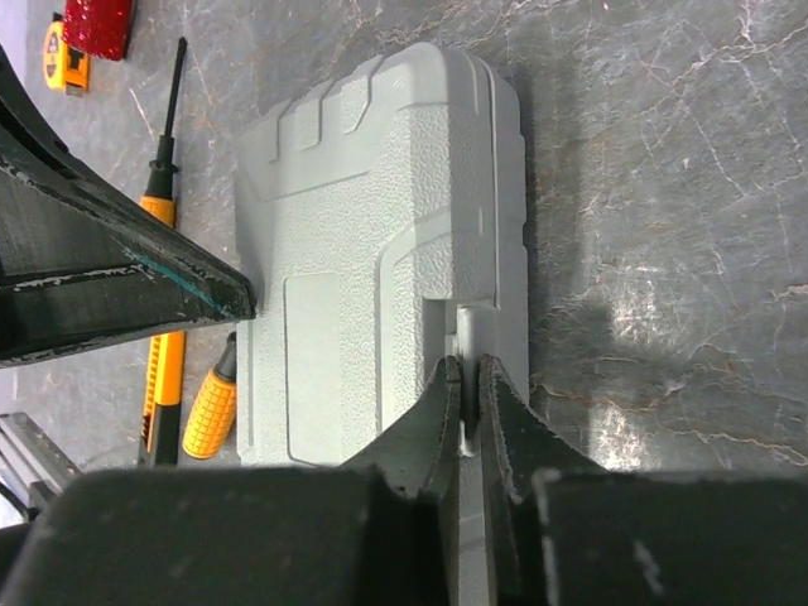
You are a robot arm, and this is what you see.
### Horizontally speaking, is the grey case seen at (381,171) right of the tool tip?
no

### how far do the fingers have to go forward to get to the screwdriver seen at (159,434)
approx. 74 millimetres

### Given the gripper's current pointing direction, how far ahead of the fingertips is the grey case?
approx. 50 millimetres

### how far left-right is the screwdriver seen at (159,434) relative to the hand
204 millimetres to the left

